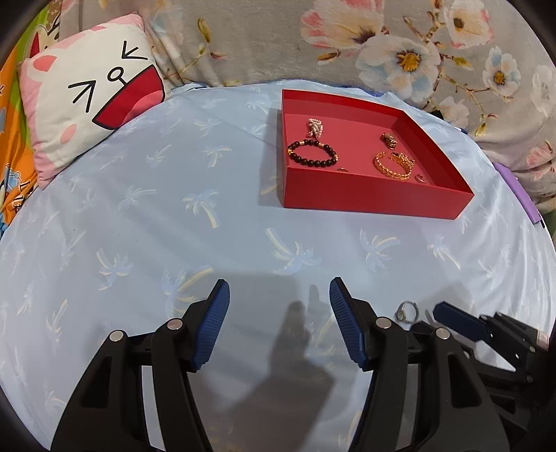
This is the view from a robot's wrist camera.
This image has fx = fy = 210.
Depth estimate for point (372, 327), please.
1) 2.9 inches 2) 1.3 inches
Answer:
1) 2.9 inches
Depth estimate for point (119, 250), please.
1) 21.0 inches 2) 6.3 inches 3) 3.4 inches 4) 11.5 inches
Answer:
2) 6.3 inches
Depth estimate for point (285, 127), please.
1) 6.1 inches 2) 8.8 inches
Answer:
2) 8.8 inches
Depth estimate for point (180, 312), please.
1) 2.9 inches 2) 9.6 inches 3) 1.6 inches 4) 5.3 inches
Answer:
4) 5.3 inches
